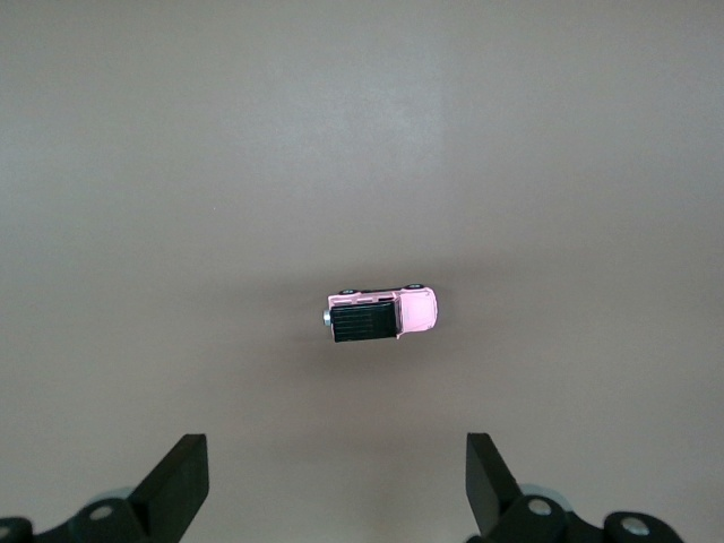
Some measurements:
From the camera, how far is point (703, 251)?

0.514 metres

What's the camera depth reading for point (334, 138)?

0.492 metres

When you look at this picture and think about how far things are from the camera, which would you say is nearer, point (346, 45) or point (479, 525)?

point (479, 525)

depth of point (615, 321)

0.532 metres

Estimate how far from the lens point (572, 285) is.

0.524 metres

